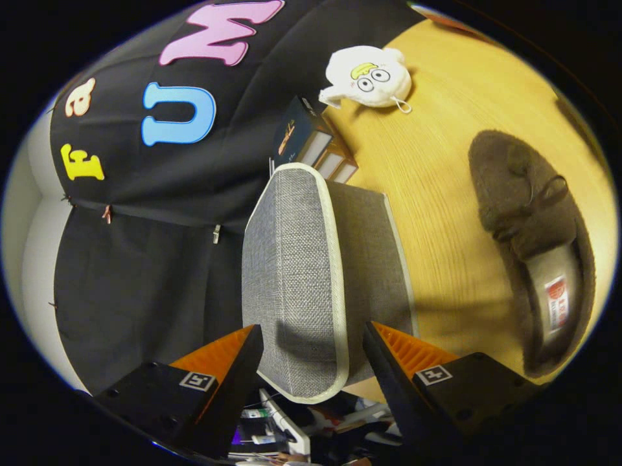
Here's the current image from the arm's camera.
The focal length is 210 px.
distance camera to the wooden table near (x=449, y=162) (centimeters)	21
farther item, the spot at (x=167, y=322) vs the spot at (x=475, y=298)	spot at (x=167, y=322)
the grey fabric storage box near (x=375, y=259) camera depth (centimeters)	23
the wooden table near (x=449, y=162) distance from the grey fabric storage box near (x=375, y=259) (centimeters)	17
